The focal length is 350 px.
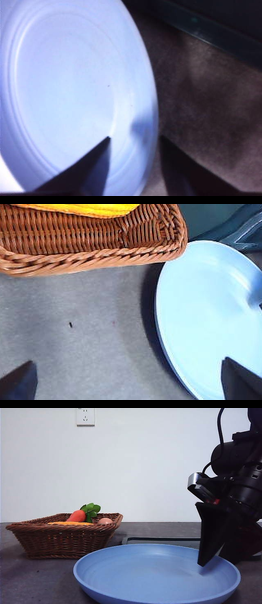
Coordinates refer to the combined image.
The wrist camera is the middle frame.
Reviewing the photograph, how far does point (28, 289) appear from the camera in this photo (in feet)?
0.983

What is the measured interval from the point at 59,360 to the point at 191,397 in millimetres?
139

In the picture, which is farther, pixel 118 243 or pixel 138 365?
pixel 118 243

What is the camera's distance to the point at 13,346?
0.278 meters

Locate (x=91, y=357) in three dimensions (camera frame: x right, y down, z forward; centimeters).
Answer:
(-3.4, 4.9, 31.0)

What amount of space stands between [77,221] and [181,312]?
14.5cm

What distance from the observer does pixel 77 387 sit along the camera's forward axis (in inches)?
11.56

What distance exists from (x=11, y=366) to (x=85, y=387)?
0.211ft

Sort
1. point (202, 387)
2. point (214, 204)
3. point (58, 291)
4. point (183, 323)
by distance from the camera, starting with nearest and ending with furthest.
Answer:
point (58, 291) < point (202, 387) < point (183, 323) < point (214, 204)

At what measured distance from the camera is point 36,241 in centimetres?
30.5

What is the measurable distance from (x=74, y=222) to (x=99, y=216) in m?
0.026

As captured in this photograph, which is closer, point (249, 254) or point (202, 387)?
point (202, 387)

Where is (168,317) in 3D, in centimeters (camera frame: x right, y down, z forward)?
(3.9, 1.6, 36.4)

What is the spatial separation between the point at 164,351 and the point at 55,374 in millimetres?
104

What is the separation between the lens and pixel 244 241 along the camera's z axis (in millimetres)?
482

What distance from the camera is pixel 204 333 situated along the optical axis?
383 millimetres

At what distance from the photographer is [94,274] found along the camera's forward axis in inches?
13.37

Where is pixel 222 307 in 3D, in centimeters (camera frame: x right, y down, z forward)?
(10.9, 0.6, 41.6)

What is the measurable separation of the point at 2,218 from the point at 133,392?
192 mm

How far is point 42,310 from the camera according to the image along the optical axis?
300 mm

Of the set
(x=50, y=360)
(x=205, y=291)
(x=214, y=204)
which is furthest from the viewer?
(x=214, y=204)

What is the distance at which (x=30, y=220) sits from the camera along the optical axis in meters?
0.311

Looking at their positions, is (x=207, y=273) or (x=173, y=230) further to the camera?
(x=207, y=273)
